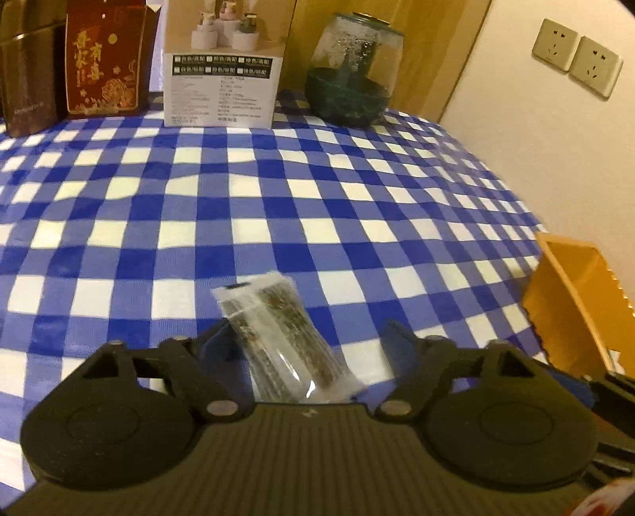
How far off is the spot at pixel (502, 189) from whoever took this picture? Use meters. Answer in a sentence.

From the lens, the spot at pixel (502, 189) is about 0.426m away.

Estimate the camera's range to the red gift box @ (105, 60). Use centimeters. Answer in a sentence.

From where the picture was taken, the red gift box @ (105, 60) is about 23.5cm away.

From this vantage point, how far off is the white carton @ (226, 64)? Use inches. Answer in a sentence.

Along the camera's viewing axis, the white carton @ (226, 64) is 10.6in out.

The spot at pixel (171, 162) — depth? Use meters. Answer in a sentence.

Looking through the camera, the spot at pixel (171, 162) is about 0.257m away.

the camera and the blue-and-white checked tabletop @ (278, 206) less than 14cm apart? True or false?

False.

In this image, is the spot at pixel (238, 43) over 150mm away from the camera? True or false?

True.

